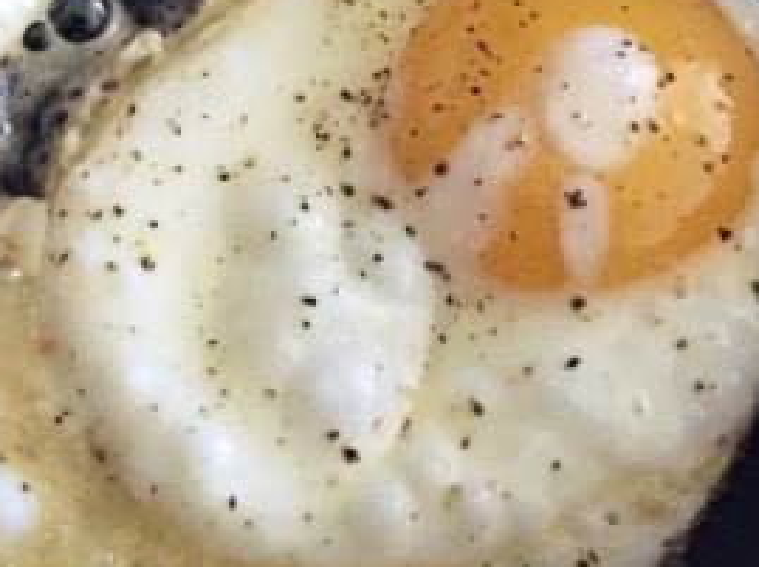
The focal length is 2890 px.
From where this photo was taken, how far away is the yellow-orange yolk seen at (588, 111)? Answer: roughly 31.3 centimeters
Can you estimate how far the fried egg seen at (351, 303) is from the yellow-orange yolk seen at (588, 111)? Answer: roughly 3.3 centimeters
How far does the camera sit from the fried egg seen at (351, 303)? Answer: roughly 31.2 centimeters
